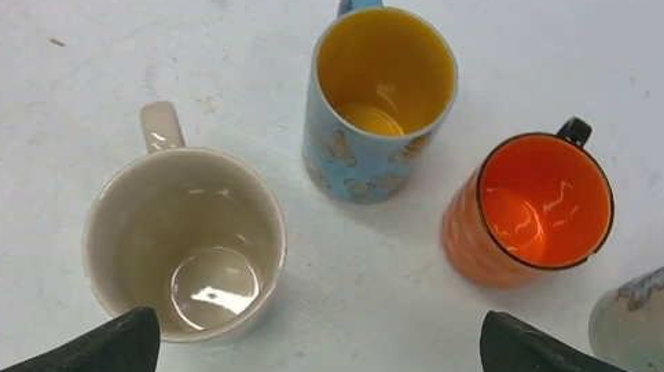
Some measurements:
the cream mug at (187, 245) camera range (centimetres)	35.3
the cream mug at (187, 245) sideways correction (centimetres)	left 9.0
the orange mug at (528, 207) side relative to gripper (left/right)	right
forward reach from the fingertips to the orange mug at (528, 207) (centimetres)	20.4
